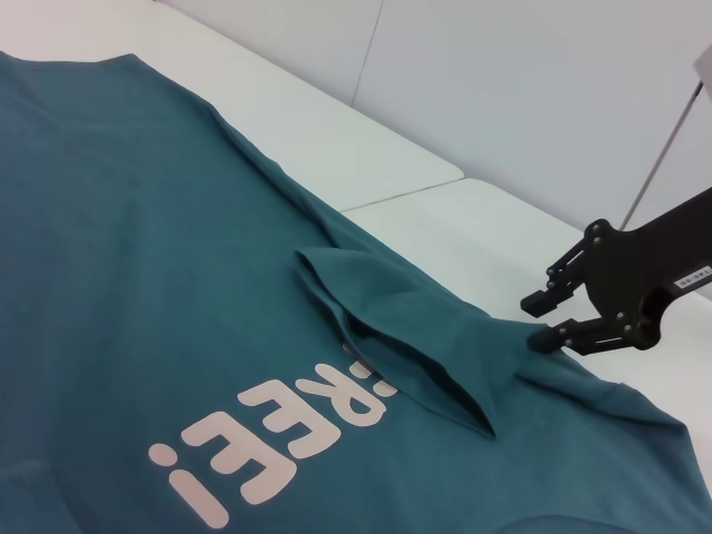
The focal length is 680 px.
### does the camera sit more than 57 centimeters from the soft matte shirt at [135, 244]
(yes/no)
No.

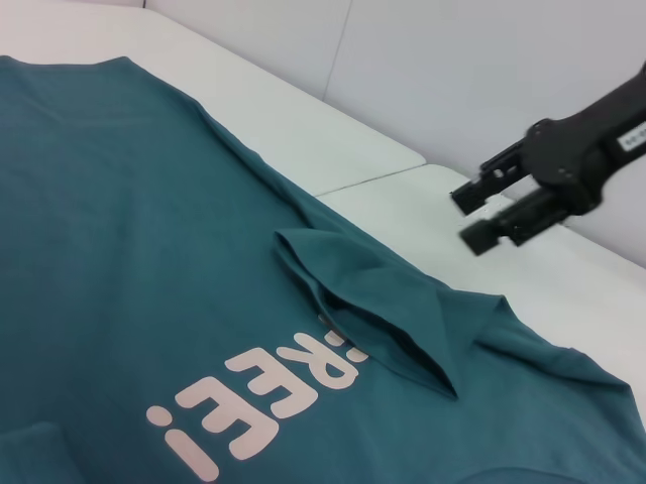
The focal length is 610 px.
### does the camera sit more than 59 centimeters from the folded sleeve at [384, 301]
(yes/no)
No.

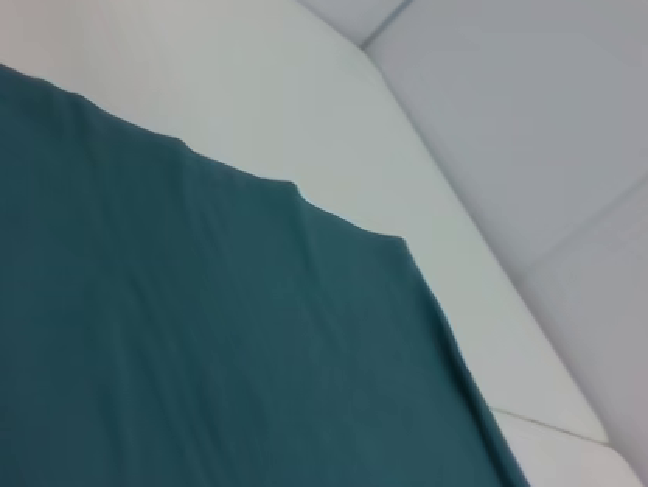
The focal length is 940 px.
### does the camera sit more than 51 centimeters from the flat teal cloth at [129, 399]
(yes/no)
No.

